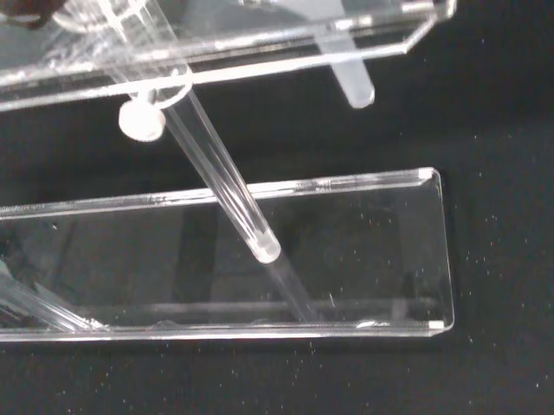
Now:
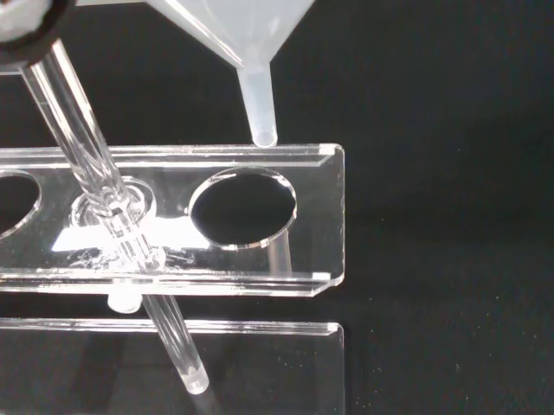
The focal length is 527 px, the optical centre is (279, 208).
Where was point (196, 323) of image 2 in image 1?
[260, 187]
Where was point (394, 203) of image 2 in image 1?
[495, 20]
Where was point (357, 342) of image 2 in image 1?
[460, 189]
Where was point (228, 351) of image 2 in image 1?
[299, 215]
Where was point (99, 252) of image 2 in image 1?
[80, 34]
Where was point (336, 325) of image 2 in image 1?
[430, 171]
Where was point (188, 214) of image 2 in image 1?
out of view
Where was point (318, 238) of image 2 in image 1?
out of view
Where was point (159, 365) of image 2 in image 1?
[223, 236]
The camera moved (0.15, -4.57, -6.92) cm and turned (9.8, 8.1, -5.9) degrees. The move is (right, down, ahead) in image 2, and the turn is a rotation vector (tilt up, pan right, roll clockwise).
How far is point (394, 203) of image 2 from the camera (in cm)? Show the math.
Same point in image 1: (495, 20)
Lens distortion: small
With the camera's turn undone = (495, 20) rotated by (-9.8, -8.1, 5.9) degrees = (417, 140)
Shift in y = 140 − 203 = -63 px
Pixels from centre = 140 − 208 = -68 px
Depth = (focal length × move down − pixels from centre × move ahead) ÷ shift = (527 × (-4.57) − (-68) × (-6.92)) ÷ (-63) = (-2408.39 − 470.56) ÷ (-63) = -2878.95 ÷ (-63) = 45.7 cm
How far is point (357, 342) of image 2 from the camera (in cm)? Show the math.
Same point in image 1: (460, 189)
Lens distortion: small
With the camera's turn undone = (460, 189) rotated by (-9.8, -8.1, 5.9) degrees = (378, 293)
Shift in y = 293 − 342 = -49 px
Pixels from centre = 293 − 208 = 85 px
Depth = (focal length × move down − pixels from centre × move ahead) ÷ shift = (527 × (-4.57) − 85 × (-6.92)) ÷ (-49) = (-2408.39 − (-588.2)) ÷ (-49) = -1820.19 ÷ (-49) = 37.1 cm
